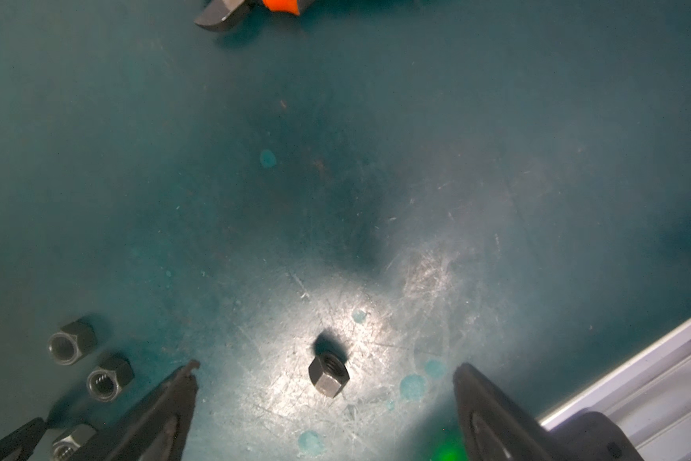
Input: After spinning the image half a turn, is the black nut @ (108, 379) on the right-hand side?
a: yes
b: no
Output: a
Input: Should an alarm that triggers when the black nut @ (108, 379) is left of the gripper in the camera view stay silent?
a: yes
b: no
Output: b
